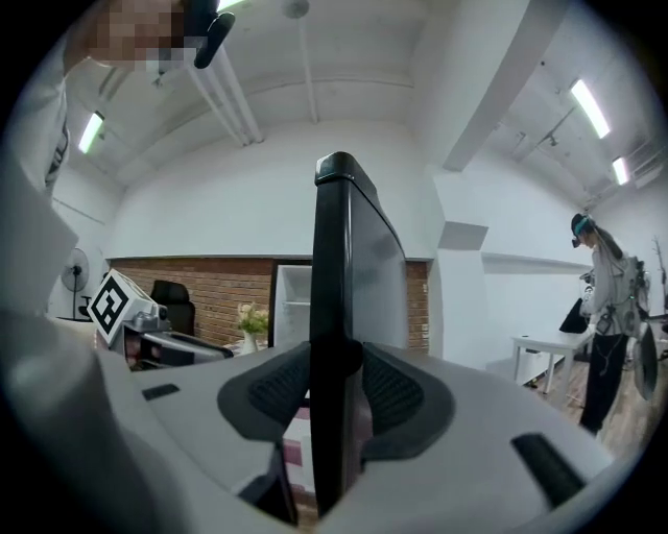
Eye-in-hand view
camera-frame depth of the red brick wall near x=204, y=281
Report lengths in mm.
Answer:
About 1279 mm.
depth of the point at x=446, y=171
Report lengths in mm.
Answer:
About 1006 mm.
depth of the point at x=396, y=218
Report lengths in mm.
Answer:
About 1164 mm.
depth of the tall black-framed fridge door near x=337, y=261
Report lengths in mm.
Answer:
About 103 mm.
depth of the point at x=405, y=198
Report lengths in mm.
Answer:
About 1201 mm.
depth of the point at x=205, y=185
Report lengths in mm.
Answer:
About 1377 mm.
